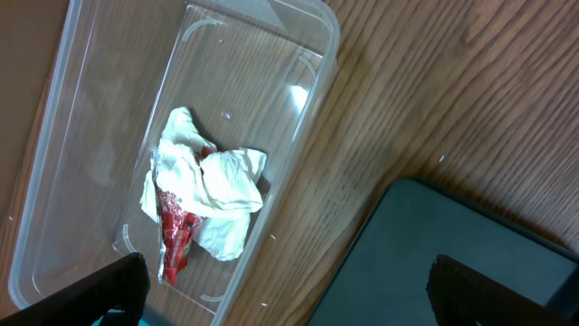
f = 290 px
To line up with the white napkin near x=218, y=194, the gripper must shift left.
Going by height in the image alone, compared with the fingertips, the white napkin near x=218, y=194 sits higher.
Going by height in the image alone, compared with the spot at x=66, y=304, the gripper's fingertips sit higher.
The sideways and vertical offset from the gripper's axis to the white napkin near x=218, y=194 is 6.2 cm to the left and 6.3 cm down.
